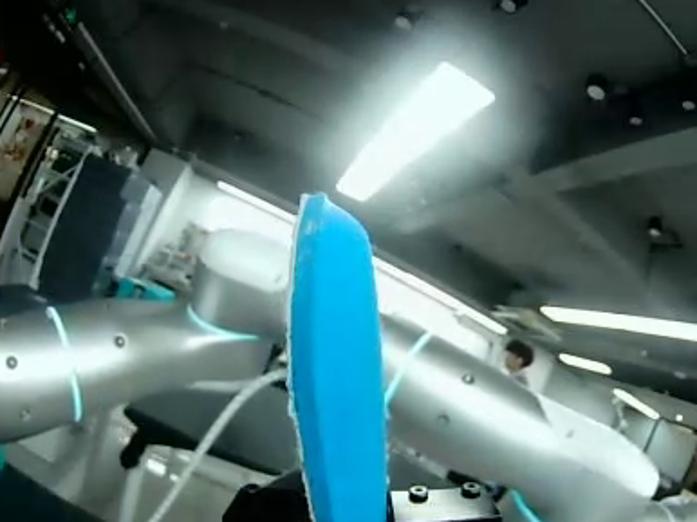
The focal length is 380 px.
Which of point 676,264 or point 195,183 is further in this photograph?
point 195,183

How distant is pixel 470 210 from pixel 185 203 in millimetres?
3971

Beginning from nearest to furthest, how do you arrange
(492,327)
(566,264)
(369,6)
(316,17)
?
(369,6), (316,17), (566,264), (492,327)

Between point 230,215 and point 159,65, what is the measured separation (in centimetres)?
238.9

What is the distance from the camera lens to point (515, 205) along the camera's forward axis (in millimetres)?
3313

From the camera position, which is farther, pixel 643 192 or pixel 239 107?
pixel 239 107

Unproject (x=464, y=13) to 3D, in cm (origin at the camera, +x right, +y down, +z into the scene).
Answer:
(71.8, -164.0, 202.7)

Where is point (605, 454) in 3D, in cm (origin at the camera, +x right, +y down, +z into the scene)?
(22.5, 15.9, 24.5)

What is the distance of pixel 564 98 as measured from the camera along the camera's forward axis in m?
2.171

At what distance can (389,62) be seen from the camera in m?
2.767

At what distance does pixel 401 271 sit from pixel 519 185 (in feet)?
8.417

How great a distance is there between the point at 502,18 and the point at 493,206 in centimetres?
197.3

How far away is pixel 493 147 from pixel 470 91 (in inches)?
53.88

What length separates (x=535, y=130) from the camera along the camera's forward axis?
260.1 cm

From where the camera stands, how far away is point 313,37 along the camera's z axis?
2.813m

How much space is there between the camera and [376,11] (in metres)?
2.358

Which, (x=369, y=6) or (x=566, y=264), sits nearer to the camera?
(x=369, y=6)

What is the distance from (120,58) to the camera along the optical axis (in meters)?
3.593

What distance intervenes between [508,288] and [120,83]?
5.972 metres

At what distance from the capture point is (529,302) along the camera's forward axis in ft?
16.624

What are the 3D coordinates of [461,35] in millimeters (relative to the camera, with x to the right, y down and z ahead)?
(735, -1571, 2207)

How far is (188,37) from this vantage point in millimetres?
3281

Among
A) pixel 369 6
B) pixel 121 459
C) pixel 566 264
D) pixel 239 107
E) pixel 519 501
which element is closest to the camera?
pixel 519 501
